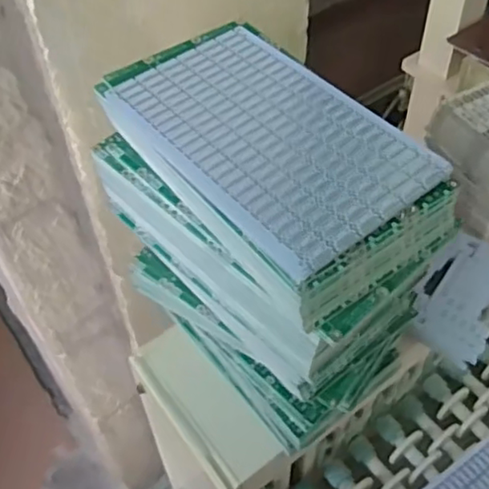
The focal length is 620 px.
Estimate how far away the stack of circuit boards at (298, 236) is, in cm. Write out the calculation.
Edge pixels: (122, 69), (394, 367)
Real size ≈ 26.6 cm
Size in the image = √((394 - 122)² + (367 - 69)²) = 403 px
Depth = focal length × real size / size in the image = 620 × 26.6 / 403 = 40.9 cm
